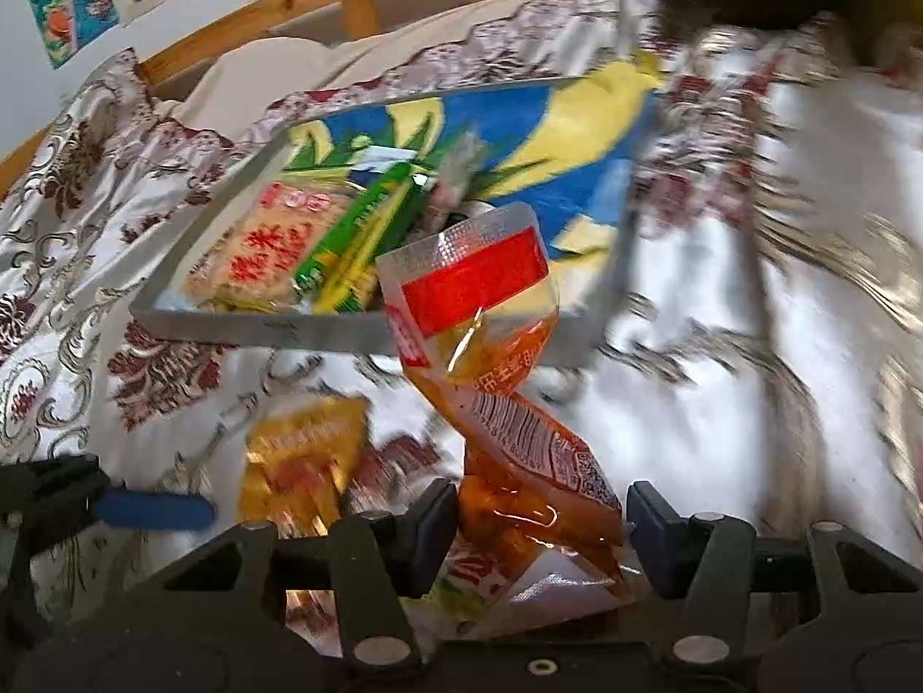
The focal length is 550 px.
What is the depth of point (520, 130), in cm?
39.3
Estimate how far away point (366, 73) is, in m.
0.62
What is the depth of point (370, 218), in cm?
30.7
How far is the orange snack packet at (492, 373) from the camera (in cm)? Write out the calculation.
True span ≈ 7.7 cm
Endpoints: (450, 229), (545, 550)
Span in pixels = √((545 − 450)² + (550 − 229)²) = 335 px
Distance from the camera = focal length × true span / span in pixels = 550 × 7.7 / 335 = 12.6 cm
